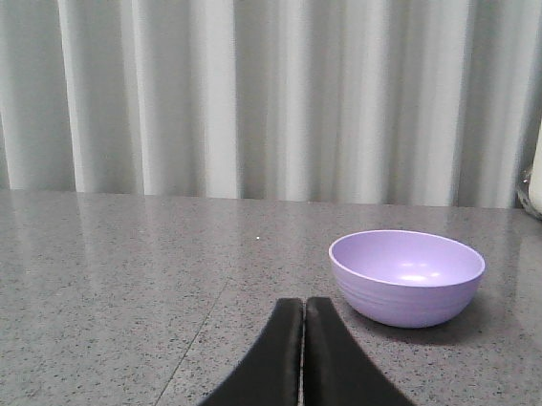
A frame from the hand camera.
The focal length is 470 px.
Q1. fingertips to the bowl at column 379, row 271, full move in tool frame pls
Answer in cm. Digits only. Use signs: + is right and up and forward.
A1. (8, -15, 32)

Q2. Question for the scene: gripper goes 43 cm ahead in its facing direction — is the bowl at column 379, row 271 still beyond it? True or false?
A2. false

